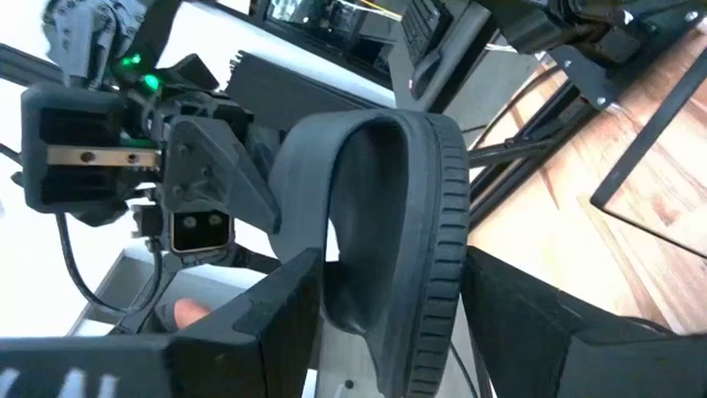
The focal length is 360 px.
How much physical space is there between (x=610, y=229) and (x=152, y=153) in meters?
0.437

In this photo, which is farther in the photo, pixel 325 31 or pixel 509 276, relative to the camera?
pixel 325 31

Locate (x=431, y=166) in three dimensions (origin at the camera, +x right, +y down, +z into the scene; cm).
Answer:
(2.0, -0.9, 10.1)

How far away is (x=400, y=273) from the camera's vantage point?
0.324 feet

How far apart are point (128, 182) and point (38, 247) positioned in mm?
2959

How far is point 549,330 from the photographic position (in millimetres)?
63

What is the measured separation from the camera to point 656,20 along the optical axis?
404 millimetres

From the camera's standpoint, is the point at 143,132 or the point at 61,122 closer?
the point at 61,122

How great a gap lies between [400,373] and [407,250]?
35 millimetres

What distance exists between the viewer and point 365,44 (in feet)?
11.927

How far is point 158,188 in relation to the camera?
201mm

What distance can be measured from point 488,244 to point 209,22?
3398 millimetres

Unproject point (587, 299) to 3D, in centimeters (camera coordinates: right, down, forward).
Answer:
(24.7, 10.8, 38.8)

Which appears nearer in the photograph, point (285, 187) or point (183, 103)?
point (285, 187)

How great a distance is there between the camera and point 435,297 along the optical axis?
0.097 metres

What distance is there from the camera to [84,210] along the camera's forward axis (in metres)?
0.181

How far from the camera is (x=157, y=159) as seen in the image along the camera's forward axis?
188 mm
